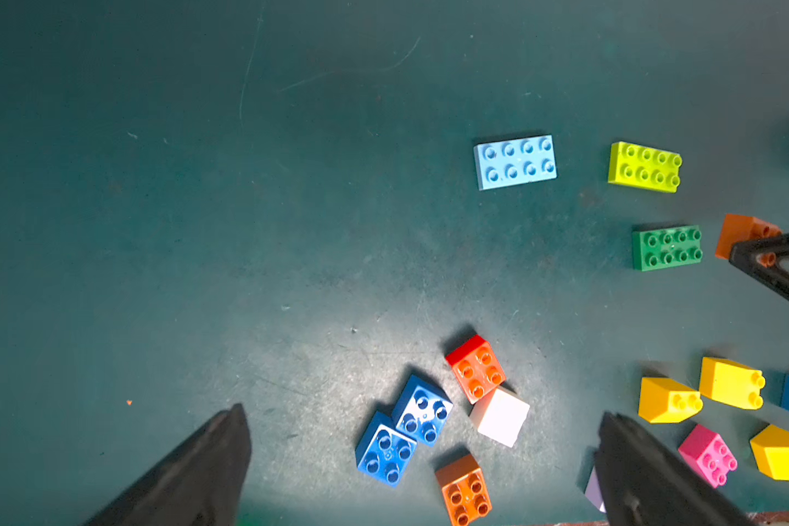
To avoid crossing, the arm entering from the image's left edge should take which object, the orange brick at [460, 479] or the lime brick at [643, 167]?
The orange brick.
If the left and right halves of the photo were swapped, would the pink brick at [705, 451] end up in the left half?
Yes.
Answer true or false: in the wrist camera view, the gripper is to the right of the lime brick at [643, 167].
False.
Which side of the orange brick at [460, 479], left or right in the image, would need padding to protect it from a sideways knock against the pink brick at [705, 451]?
Right.
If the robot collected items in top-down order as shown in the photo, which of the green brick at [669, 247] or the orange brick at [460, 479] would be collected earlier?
The green brick.
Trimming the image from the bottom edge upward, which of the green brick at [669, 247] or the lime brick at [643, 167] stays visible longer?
The lime brick.
